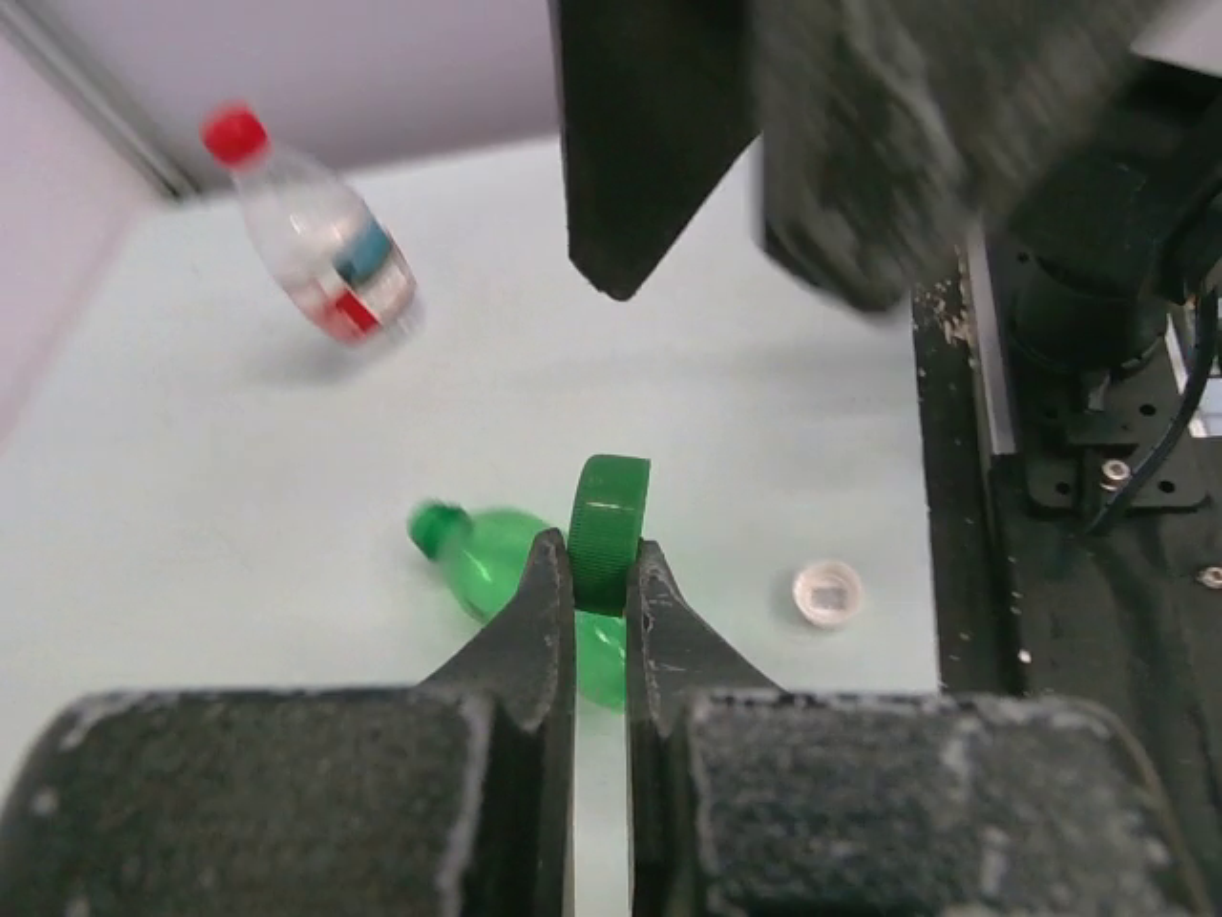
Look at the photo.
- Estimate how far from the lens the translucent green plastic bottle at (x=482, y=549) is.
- Roughly 35.5 cm.
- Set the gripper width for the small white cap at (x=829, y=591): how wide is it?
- Roughly 3.1 cm.
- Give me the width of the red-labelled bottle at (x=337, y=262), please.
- Roughly 6.7 cm.
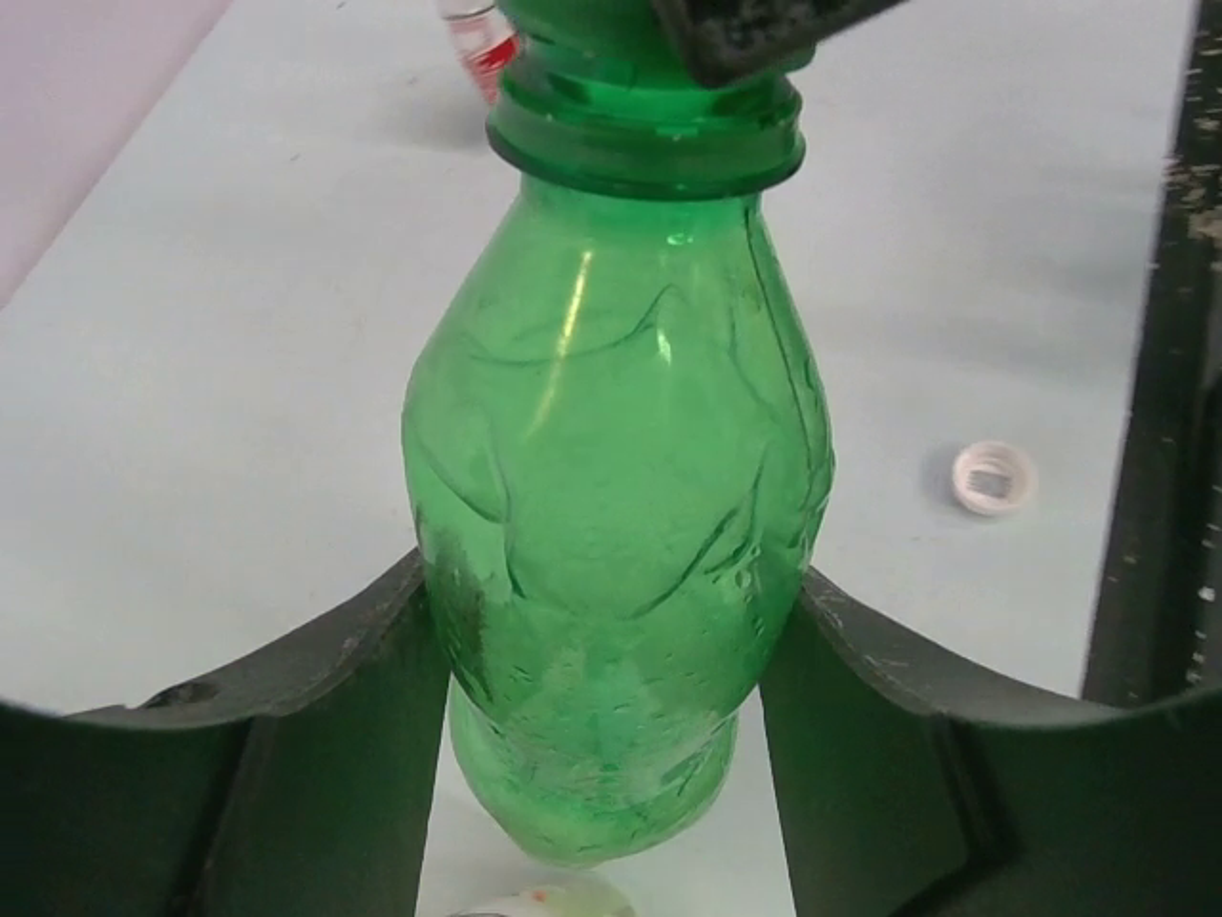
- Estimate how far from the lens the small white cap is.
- Roughly 31.6 cm.
